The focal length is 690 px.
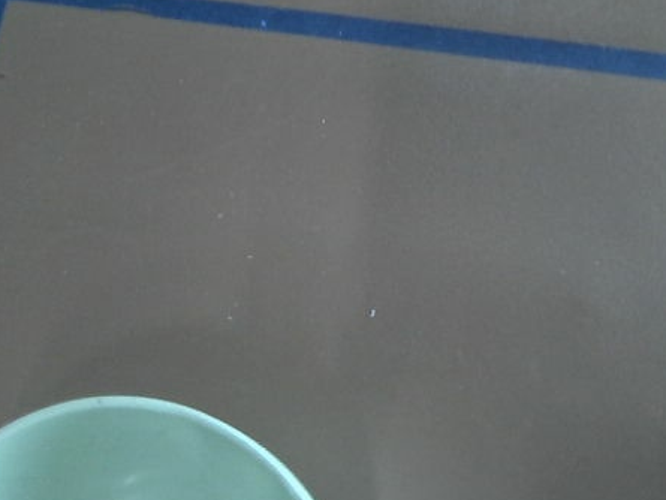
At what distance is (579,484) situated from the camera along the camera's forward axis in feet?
0.72

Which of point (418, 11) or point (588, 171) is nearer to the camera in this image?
point (588, 171)

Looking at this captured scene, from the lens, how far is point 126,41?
0.28 meters

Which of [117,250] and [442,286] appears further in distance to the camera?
[117,250]

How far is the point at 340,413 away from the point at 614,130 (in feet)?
0.45

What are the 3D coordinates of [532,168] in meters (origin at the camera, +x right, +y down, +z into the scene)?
(0.071, -0.029, 0.243)

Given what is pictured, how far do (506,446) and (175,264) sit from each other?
0.14 m

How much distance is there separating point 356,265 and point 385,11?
9.8cm

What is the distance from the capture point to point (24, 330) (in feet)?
0.87

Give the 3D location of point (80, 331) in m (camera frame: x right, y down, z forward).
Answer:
(-0.093, 0.030, 0.260)

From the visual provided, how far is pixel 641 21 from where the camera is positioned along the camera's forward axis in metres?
0.25

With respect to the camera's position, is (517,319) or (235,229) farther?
(235,229)

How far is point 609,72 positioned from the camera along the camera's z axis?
24.5cm

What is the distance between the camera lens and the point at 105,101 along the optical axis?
0.28m

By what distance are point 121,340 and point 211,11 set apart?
13.1cm

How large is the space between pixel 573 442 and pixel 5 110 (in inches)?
9.75

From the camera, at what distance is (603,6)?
9.84 inches

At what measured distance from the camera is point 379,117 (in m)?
0.26

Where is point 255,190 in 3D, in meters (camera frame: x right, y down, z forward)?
(-0.029, -0.022, 0.259)

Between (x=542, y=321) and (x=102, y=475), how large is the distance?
158 millimetres

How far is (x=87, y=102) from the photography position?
0.28 metres
